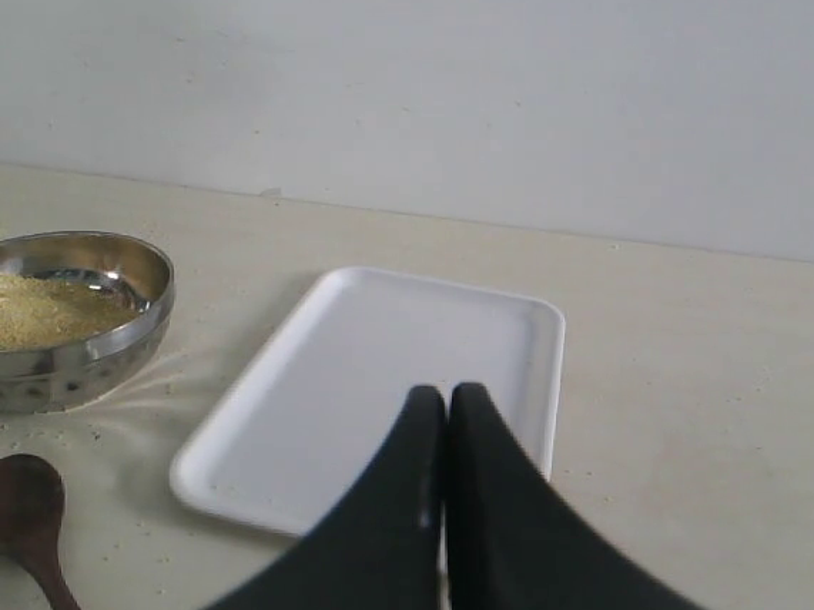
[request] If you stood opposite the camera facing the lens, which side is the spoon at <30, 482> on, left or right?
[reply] right
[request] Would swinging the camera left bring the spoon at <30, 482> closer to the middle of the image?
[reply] yes
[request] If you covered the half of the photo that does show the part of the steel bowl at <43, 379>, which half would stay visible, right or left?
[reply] right
